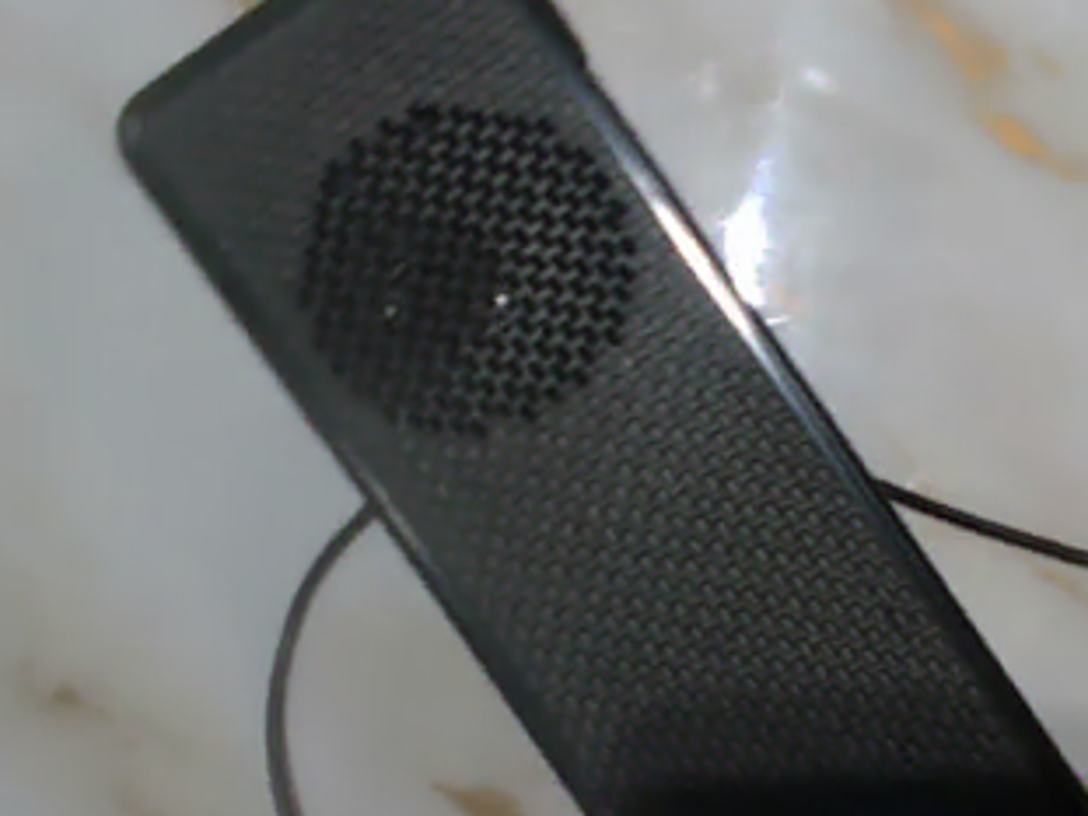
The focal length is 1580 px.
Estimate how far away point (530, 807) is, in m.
0.272
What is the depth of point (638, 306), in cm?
25.2
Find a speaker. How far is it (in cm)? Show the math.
Pixel: (400, 176)
Edges: (472, 643), (818, 406)
Size in the image = √((818 − 472)² + (643 − 406)²) = 419 px
Actual size ≈ 6.8 cm
Depth = focal length × actual size ÷ size in the image = 1580 × 6.8 ÷ 419 = 25.6 cm
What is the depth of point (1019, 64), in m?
0.266
